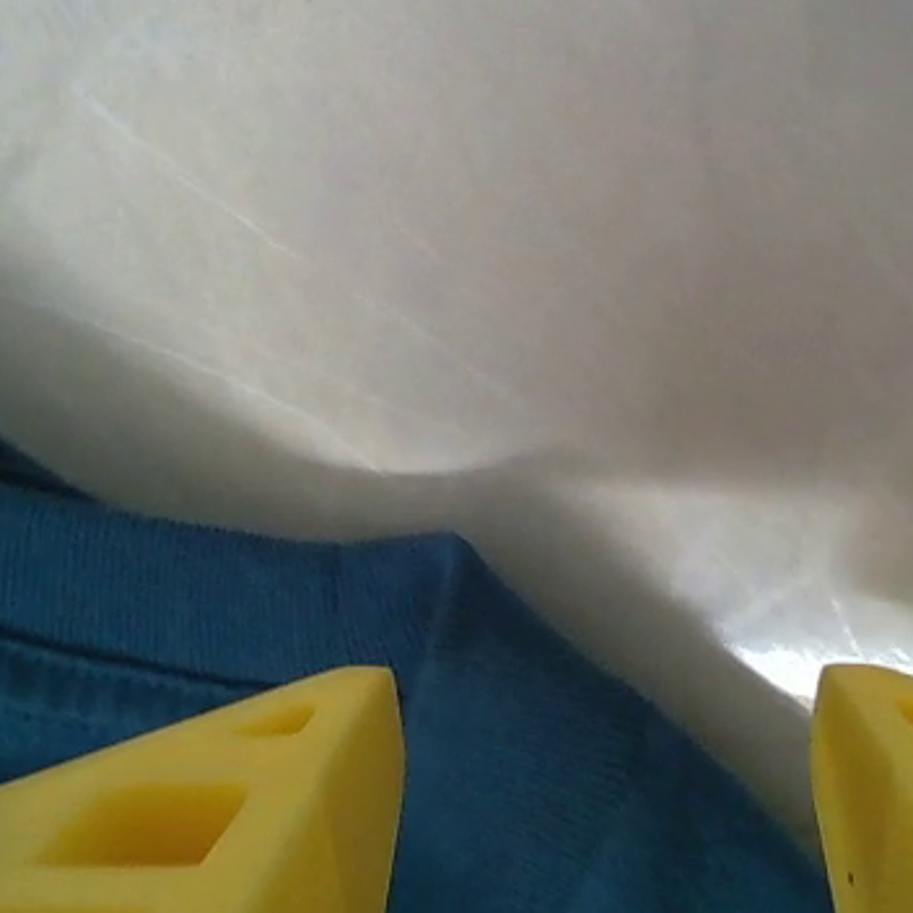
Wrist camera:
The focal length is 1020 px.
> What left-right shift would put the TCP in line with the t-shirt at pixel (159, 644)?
0.050 metres left
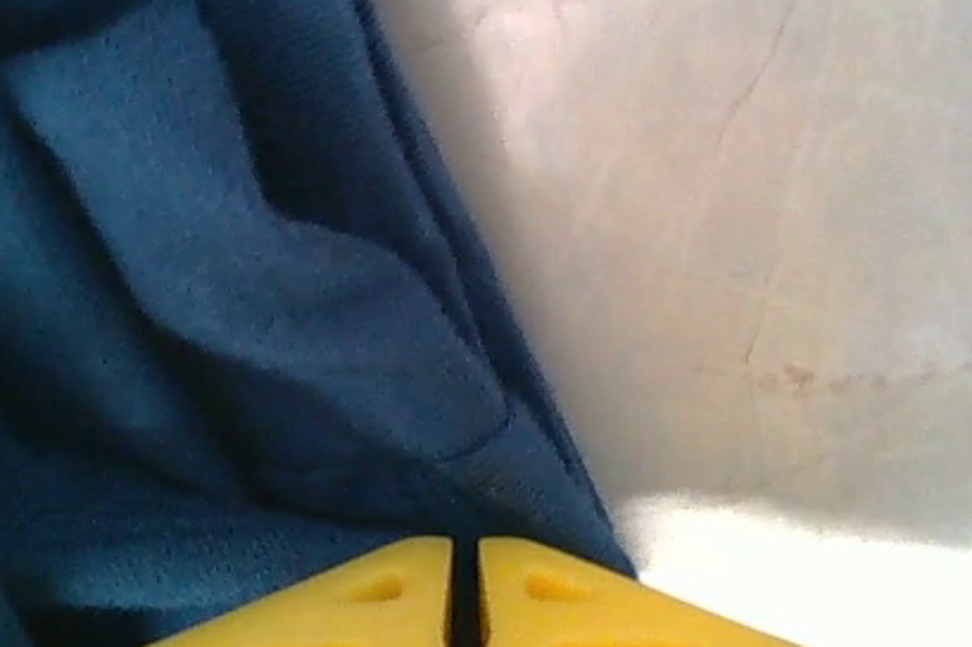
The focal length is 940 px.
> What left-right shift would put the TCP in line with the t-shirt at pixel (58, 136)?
0.039 metres left
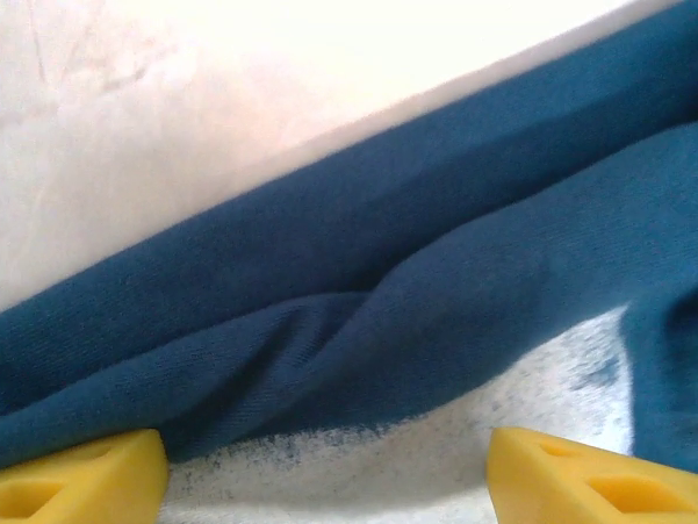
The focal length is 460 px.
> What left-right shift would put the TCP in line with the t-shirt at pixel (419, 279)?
0.018 metres right
